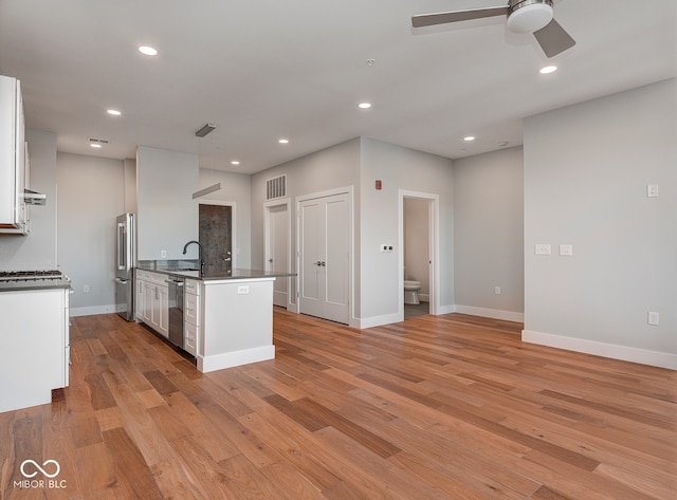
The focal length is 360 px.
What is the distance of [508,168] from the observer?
5965 mm

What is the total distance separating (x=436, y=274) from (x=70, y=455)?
5498 mm

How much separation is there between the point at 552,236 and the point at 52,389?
524 cm

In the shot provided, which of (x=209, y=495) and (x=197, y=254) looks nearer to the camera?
(x=209, y=495)

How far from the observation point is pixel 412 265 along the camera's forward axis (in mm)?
8211

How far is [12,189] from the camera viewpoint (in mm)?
2664

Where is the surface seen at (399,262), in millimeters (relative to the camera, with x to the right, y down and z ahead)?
(974, 203, 5832)

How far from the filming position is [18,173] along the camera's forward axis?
279cm

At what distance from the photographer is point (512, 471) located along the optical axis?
193 centimetres

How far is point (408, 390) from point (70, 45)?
3.96 meters

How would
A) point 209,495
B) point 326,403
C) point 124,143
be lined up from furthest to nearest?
point 124,143, point 326,403, point 209,495

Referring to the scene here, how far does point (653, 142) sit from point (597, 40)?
4.91 feet

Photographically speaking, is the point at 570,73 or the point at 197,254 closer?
the point at 570,73

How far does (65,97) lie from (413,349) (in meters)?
4.81

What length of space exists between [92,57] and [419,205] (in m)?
6.29

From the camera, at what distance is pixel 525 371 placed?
3.52 m

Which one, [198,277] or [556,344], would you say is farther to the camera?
[556,344]

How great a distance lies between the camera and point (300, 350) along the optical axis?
13.8 ft

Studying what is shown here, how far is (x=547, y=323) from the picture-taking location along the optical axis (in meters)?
4.45

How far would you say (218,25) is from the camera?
8.82ft

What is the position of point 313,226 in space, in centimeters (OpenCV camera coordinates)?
(-43, -40, 626)

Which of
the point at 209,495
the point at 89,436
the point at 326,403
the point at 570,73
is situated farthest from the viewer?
the point at 570,73

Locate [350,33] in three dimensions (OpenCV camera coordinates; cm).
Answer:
(9, -165, 278)
